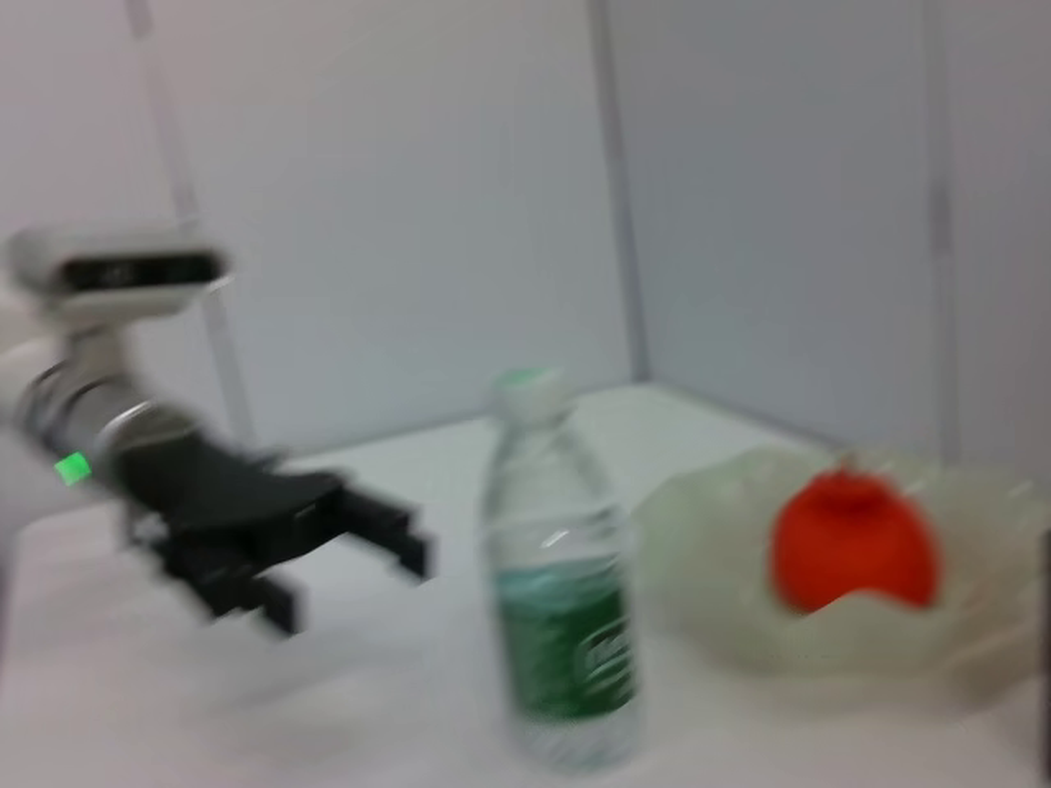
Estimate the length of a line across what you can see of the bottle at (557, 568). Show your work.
Actual size ≈ 5.8 cm
Opposite edges: (488, 576), (623, 562)
Size in the image = √((623 - 488)² + (576 - 562)²) = 136 px
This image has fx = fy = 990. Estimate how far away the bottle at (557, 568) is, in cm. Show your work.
Distance = focal length · actual size / size in the image = 990 · 5.8 / 136 = 42.2 cm
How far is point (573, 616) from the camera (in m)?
0.410
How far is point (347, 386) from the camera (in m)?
0.934
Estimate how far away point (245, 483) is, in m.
0.458
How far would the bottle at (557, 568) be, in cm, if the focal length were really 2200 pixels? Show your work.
Distance = focal length · actual size / size in the image = 2200 · 5.8 / 136 = 93.8 cm
